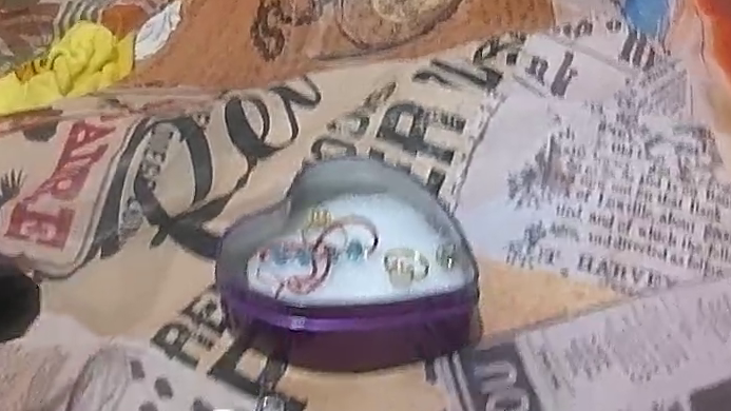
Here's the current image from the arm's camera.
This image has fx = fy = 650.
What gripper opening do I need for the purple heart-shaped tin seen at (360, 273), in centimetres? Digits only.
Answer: 9.9
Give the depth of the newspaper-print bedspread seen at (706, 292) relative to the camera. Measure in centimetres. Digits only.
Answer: 25.9
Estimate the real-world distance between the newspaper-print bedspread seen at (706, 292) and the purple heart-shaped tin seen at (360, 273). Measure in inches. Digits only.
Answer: 6.1
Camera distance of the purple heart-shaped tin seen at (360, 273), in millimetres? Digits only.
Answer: 257
